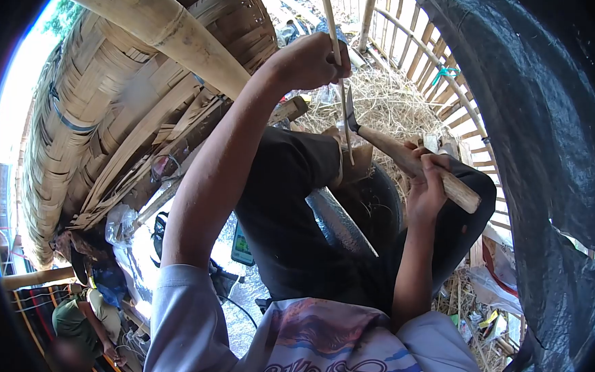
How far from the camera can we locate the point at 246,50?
1.451ft

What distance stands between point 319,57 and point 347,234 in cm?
45.3

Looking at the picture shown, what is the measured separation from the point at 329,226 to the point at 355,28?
56.62 inches

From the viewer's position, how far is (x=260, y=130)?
216 millimetres

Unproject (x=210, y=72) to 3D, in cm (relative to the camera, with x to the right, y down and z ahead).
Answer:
(-18.4, -23.6, 36.1)

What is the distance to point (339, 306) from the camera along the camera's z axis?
30.3 centimetres

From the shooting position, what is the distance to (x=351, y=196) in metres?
0.79

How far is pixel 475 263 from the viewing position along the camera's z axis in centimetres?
63.4

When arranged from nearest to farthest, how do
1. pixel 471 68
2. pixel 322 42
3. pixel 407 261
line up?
pixel 322 42 < pixel 407 261 < pixel 471 68

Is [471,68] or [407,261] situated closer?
[407,261]

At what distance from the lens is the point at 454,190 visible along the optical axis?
234mm

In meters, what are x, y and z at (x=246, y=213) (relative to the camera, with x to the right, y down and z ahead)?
(-0.067, 0.037, 0.270)

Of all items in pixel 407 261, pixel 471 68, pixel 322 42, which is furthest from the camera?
pixel 471 68

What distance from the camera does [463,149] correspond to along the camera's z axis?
0.74m

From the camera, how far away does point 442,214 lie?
31.4 centimetres

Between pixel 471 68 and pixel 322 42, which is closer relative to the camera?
pixel 322 42

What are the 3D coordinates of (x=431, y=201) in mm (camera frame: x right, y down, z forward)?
(191, 21, 254)

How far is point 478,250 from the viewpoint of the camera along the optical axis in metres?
0.65

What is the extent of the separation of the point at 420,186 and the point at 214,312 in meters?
0.36

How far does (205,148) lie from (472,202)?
34.0 cm

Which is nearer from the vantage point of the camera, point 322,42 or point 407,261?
point 322,42

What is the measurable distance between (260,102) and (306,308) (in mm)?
297

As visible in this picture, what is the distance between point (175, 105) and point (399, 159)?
0.56m
